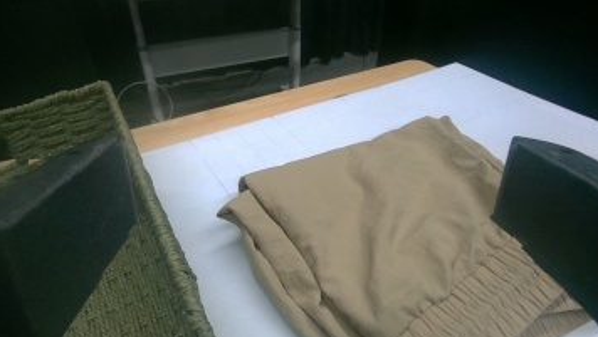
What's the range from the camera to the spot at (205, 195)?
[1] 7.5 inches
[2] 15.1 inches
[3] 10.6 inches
[2] 15.1 inches
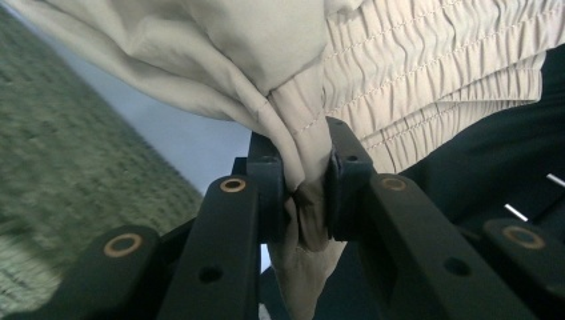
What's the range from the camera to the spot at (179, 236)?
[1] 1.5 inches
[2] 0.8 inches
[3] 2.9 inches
[3] 2.9 inches
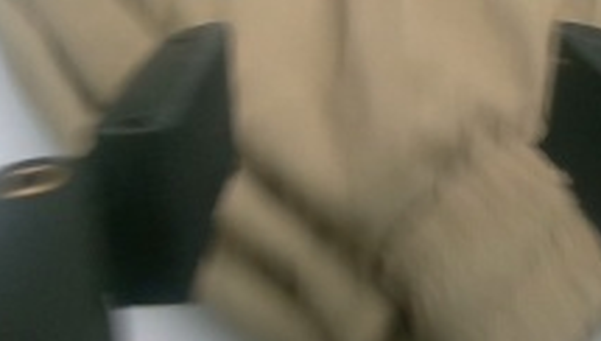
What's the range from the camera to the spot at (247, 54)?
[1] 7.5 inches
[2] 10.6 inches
[1] 7.5 inches
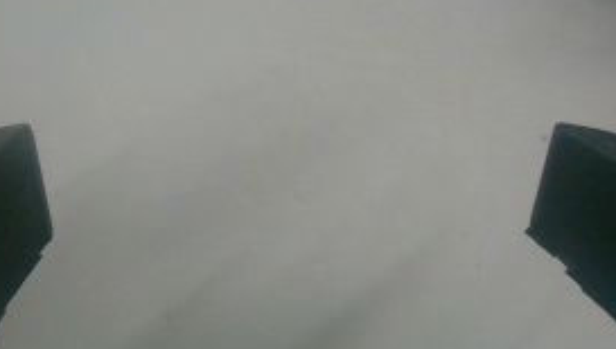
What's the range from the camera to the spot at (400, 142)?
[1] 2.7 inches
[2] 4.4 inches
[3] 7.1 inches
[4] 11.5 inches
[3] 7.1 inches
